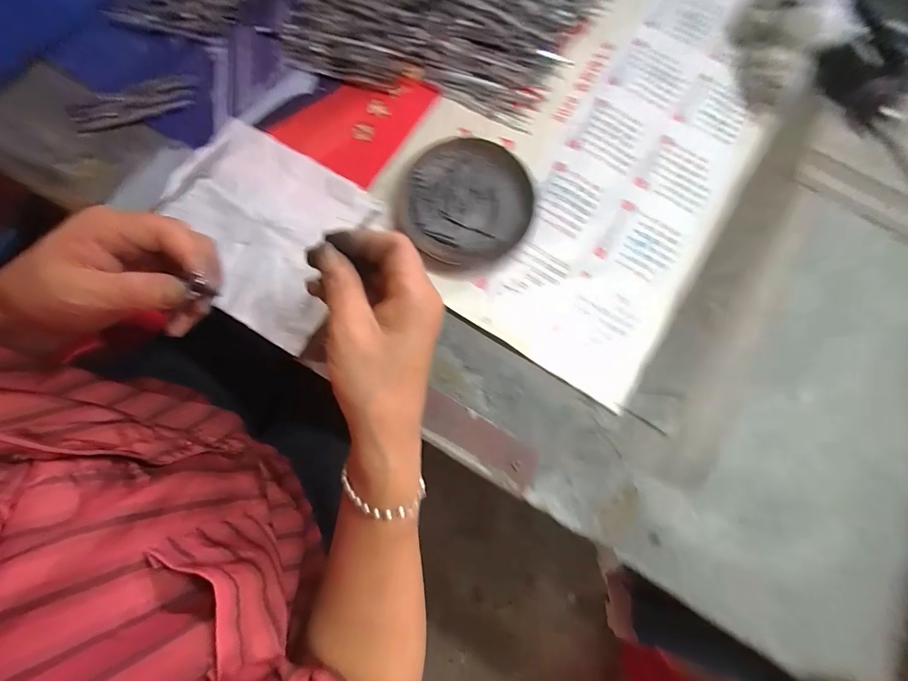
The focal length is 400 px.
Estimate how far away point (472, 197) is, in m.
0.336
